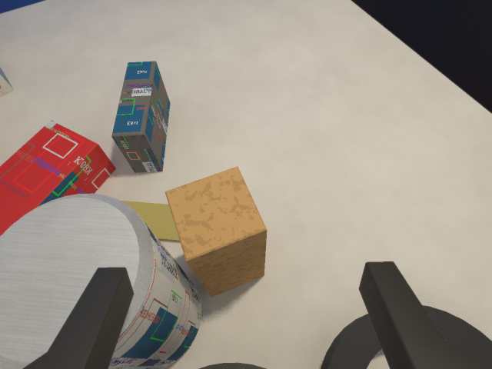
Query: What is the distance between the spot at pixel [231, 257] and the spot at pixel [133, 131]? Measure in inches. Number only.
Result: 5.0
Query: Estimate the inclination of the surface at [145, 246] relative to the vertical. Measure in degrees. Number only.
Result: 45
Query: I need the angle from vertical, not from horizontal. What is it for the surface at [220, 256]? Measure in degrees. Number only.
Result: 0
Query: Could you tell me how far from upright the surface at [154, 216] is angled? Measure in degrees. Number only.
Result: 90
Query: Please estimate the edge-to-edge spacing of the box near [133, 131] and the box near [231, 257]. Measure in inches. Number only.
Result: 3.0
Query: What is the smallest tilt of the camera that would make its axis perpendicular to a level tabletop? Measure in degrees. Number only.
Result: 30
